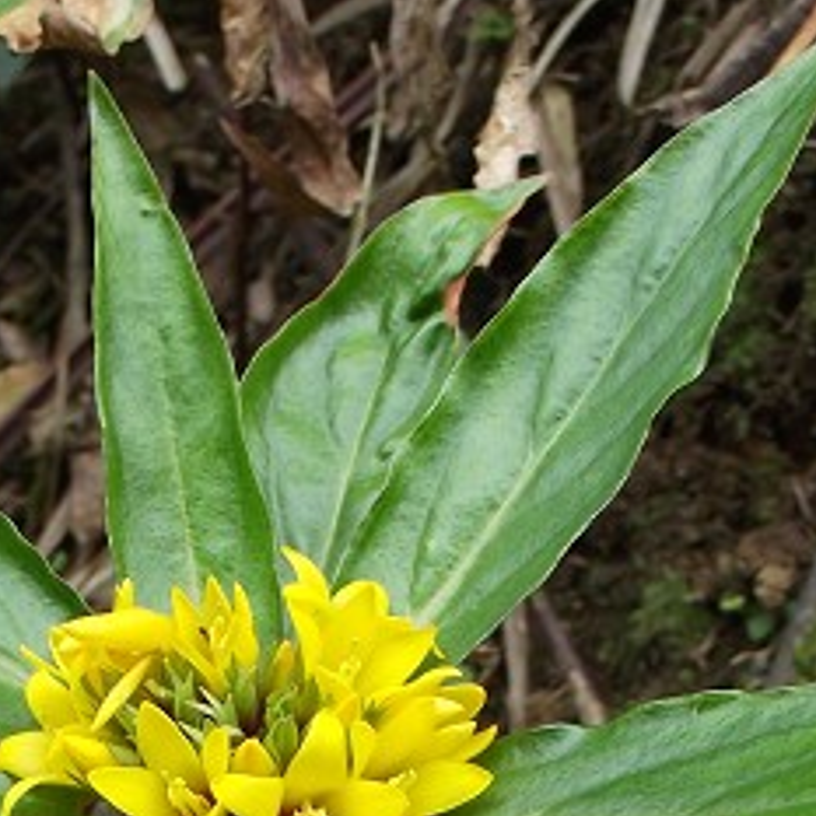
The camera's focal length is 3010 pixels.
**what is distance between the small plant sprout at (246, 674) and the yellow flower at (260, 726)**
about 0.7 centimeters

